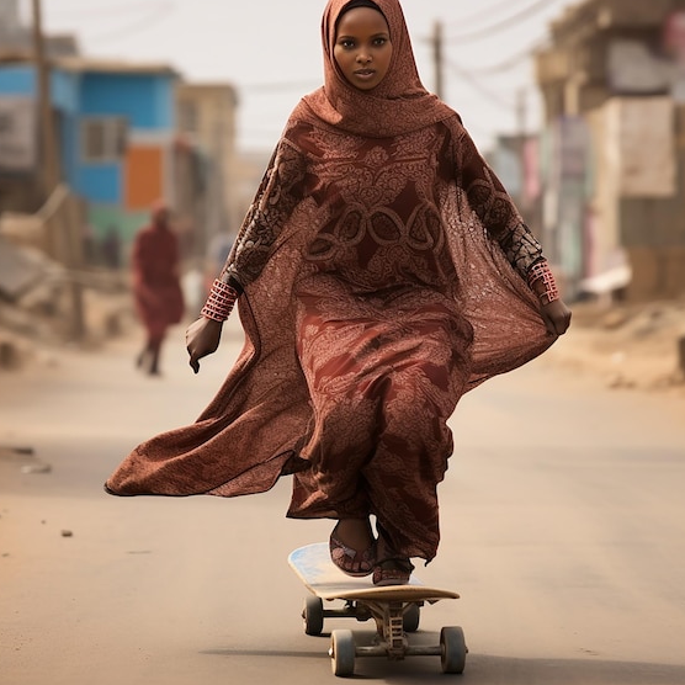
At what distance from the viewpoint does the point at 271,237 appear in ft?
20.0

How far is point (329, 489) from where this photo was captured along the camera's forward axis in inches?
227

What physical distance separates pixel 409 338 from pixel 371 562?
702 millimetres

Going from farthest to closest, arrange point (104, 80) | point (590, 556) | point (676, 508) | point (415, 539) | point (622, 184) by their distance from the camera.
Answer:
point (104, 80)
point (622, 184)
point (676, 508)
point (590, 556)
point (415, 539)

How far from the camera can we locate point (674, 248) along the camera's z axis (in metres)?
34.5

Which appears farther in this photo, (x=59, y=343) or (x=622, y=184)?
(x=622, y=184)

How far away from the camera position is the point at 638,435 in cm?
1393

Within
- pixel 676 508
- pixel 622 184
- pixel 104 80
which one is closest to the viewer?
pixel 676 508

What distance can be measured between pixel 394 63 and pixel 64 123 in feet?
177

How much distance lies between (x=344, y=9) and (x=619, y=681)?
218 centimetres

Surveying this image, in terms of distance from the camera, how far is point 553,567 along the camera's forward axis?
26.1 ft

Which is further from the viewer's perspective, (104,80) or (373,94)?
(104,80)

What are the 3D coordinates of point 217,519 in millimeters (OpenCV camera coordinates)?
(-630, 891, 9563)

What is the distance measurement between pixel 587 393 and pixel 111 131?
142 ft

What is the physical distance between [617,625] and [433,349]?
1.45 m

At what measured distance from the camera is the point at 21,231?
1394 inches

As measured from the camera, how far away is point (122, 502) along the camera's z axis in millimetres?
10332

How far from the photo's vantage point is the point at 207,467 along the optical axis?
6.12 m

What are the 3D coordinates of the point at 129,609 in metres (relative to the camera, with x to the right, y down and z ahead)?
(-0.78, 0.97, 6.93)

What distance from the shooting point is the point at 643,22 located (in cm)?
3939

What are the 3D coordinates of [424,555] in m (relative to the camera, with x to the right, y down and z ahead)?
(0.25, 0.64, 5.69)

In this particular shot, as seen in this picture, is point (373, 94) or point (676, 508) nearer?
point (373, 94)

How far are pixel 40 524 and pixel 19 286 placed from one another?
63.1 feet
